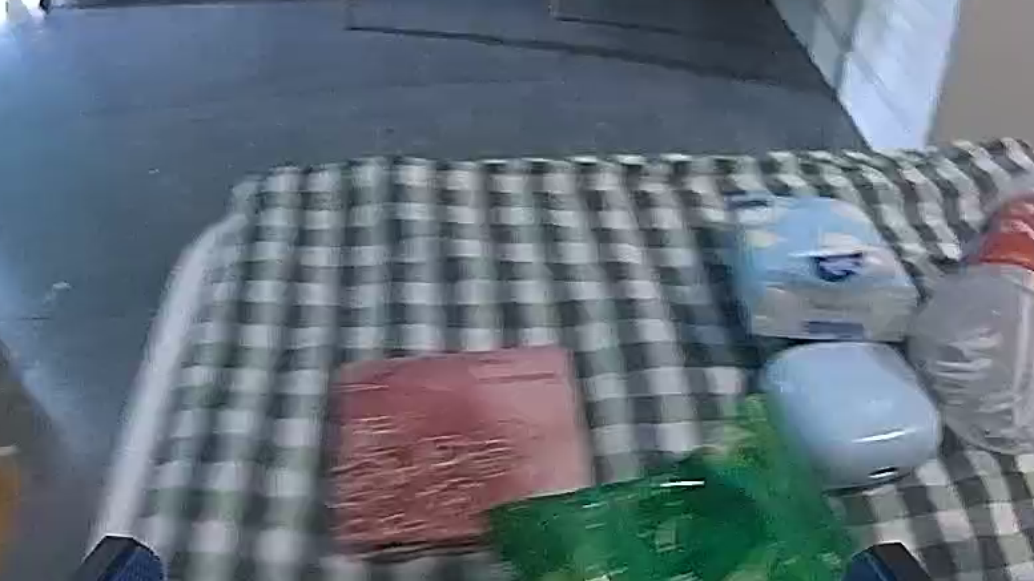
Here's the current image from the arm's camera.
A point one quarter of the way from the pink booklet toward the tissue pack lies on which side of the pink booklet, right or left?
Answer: right
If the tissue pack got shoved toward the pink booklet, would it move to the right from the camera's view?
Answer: no
